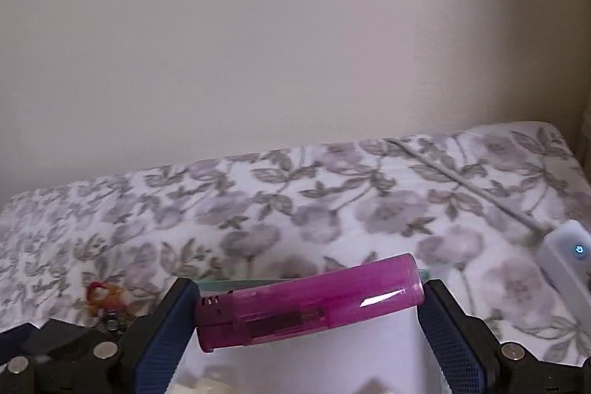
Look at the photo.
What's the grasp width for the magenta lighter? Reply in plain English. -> It measures about 1.9cm.
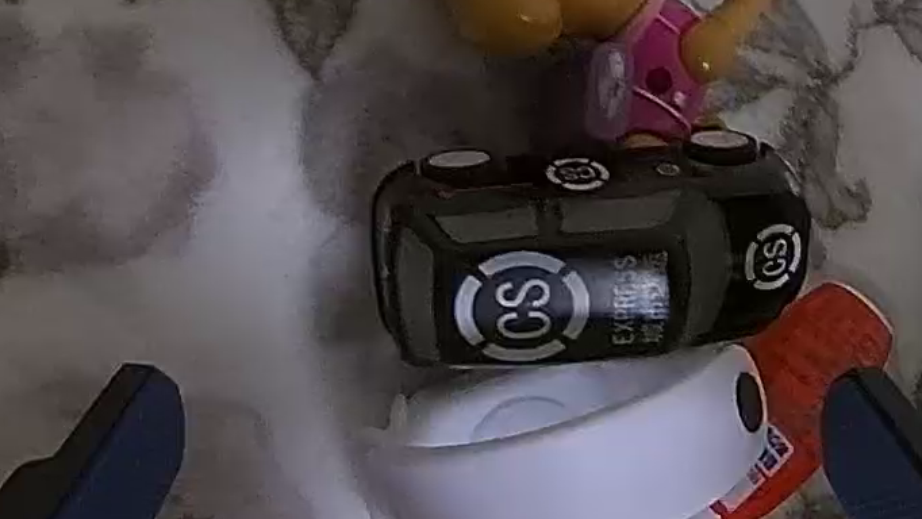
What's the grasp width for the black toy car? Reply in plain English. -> It measures about 3.3cm.
